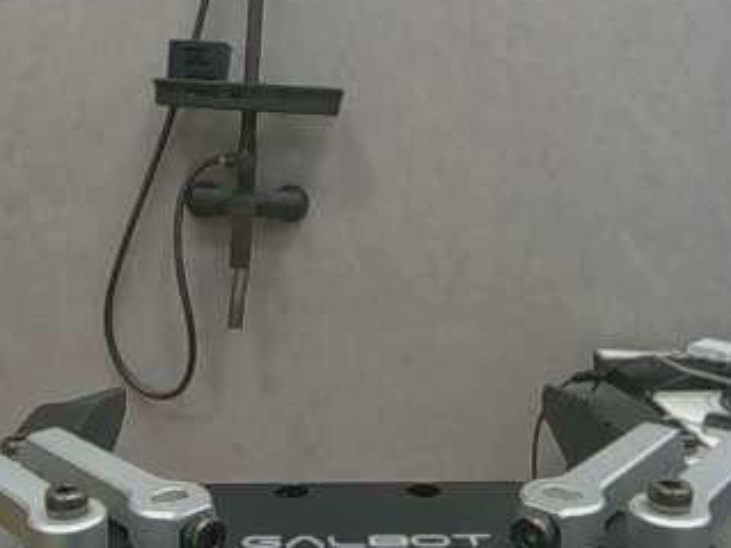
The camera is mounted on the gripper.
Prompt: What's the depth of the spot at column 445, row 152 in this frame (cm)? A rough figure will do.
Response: about 144 cm

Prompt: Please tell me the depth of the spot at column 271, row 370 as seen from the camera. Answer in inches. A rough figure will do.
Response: about 59 in

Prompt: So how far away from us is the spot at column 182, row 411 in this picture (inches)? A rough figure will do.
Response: about 59 in

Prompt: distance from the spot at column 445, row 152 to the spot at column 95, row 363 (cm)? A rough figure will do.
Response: about 67 cm

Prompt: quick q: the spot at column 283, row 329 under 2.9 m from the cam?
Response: yes

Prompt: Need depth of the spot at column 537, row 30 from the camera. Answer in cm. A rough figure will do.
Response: about 142 cm

